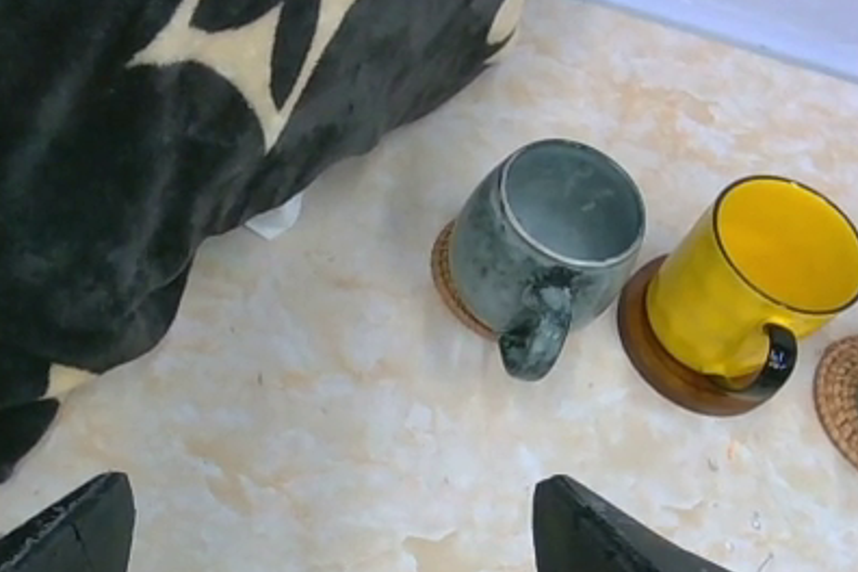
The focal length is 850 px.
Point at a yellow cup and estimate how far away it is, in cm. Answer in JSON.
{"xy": [768, 267], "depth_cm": 48.9}
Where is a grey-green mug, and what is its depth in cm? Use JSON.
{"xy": [551, 226], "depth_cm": 45.9}
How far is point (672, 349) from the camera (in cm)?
49.2
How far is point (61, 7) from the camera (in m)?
0.25
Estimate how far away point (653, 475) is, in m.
0.47
